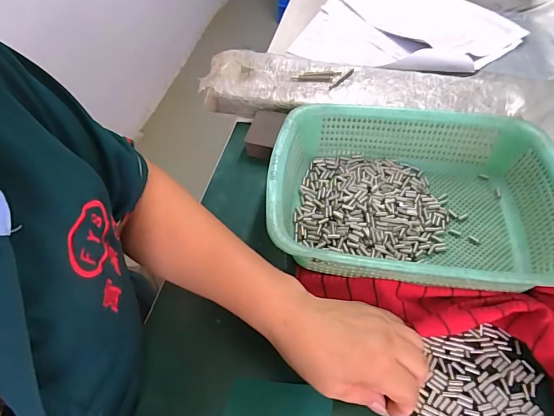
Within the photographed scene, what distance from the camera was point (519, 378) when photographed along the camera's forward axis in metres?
0.364

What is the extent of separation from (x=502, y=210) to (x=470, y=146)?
0.281 feet

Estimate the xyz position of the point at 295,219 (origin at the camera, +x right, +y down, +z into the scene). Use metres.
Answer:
(0.021, 0.013, 0.456)

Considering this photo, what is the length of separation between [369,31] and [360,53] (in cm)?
7.2

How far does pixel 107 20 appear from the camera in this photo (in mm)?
1629

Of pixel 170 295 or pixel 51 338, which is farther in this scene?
pixel 170 295

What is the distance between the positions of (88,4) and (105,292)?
1.772m

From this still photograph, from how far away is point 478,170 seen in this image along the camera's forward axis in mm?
498

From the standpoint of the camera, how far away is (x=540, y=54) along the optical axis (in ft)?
2.183

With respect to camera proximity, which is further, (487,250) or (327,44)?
(327,44)

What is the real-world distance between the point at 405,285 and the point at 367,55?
43.5 cm

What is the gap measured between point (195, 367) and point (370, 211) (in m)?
0.244

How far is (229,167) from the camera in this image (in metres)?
0.514

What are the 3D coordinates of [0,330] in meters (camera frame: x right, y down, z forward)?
(-0.121, 0.054, 0.170)

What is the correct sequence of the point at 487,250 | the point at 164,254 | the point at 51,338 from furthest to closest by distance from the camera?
the point at 487,250 > the point at 164,254 > the point at 51,338

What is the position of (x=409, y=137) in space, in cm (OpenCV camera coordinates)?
(16.4, -8.7, 49.1)

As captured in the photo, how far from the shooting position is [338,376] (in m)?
0.303

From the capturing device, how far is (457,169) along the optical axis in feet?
1.645

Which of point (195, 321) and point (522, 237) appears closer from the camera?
point (195, 321)

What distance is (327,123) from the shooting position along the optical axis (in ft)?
1.596

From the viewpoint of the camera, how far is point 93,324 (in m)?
0.226

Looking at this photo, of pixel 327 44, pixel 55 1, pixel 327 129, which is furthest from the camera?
pixel 55 1

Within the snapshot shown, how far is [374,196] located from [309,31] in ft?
1.305
